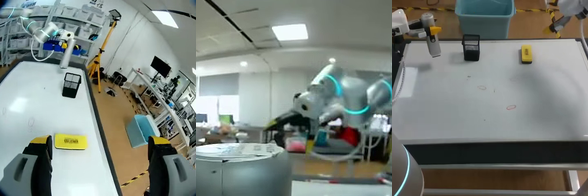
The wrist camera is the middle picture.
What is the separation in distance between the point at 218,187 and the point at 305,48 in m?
4.189

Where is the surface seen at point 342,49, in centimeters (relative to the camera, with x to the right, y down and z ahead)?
(114.0, -107.7, 403.3)

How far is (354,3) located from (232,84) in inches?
157.55

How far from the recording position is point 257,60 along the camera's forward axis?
4.704m

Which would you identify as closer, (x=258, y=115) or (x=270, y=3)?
(x=270, y=3)

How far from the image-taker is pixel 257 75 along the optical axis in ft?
16.970

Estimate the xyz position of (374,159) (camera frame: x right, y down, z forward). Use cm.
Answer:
(220.1, 145.9, 440.2)

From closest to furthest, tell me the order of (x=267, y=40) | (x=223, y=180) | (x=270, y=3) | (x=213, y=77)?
(x=223, y=180), (x=270, y=3), (x=267, y=40), (x=213, y=77)

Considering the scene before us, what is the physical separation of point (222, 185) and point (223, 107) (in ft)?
17.856

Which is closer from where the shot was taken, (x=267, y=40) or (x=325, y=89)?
(x=325, y=89)

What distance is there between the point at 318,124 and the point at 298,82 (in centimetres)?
453.4

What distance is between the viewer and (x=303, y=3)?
99.07 inches

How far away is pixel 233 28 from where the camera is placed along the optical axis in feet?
10.268

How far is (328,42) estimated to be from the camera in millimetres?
3963

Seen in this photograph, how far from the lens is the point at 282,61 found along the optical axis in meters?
4.829

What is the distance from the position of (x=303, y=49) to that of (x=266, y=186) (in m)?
4.171

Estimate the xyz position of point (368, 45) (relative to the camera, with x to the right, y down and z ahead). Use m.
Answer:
(1.744, -1.196, 3.908)

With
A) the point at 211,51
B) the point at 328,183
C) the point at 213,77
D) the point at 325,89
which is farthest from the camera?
the point at 213,77

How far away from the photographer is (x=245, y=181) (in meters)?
0.060

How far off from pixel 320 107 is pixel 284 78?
457.7cm

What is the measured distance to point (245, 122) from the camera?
5.034 meters

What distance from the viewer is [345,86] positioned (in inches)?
26.09

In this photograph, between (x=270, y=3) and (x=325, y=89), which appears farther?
(x=270, y=3)
